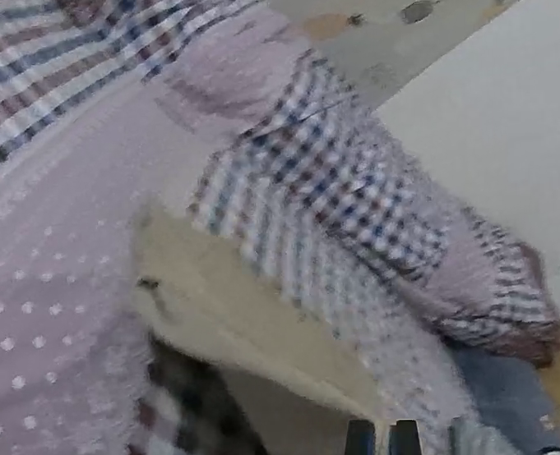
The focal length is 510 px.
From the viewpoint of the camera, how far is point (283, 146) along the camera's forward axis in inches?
44.11

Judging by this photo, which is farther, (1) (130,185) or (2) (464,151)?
(2) (464,151)

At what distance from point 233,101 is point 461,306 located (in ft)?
2.84

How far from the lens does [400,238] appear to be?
1.25 meters

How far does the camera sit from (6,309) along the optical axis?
357 mm

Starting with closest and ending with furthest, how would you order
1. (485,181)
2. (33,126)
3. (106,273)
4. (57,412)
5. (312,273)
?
1. (57,412)
2. (106,273)
3. (33,126)
4. (312,273)
5. (485,181)

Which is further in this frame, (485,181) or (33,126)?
(485,181)

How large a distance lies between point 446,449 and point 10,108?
0.99m

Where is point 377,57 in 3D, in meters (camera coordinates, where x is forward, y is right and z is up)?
(1.520, 0.289, 0.548)

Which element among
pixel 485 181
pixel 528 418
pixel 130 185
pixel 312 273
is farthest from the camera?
pixel 485 181

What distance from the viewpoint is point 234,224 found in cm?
85.4

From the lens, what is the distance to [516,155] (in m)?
1.68

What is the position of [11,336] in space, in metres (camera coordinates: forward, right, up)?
(0.348, -0.213, -0.074)

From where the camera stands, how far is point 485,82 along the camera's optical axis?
155.3 centimetres

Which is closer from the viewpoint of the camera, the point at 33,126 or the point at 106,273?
the point at 106,273

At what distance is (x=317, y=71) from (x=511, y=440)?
3.645 ft

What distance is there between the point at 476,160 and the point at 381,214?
0.67 m

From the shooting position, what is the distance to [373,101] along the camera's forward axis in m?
1.59

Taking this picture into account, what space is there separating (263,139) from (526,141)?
1071 millimetres

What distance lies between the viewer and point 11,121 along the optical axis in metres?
0.53

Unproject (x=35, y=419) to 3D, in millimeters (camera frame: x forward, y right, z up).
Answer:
(328, -189, -133)

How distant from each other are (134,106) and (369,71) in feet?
3.03

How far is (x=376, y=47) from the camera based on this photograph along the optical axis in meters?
1.50
